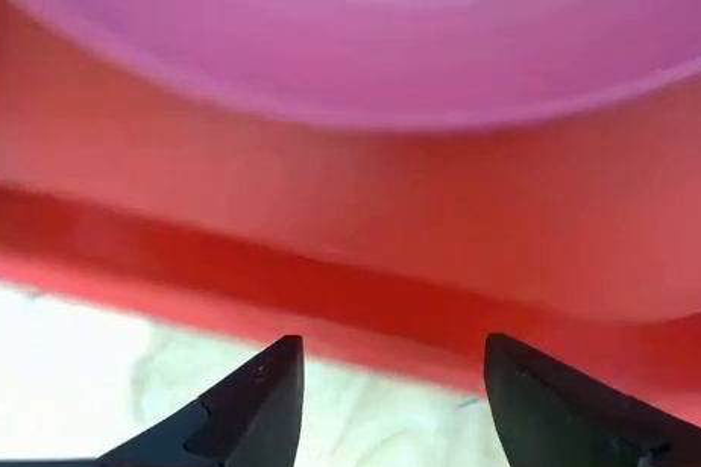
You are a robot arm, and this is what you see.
| wrist image vertical delta from the tool axis to the plate at pixel 439,61 | Up: 2.5 inches. |
| TCP to the plate at pixel 439,61 along tool axis | 0.7 inches. |
| the plate at pixel 439,61 horizontal offset from tool tip | Right: 0.4 inches. |
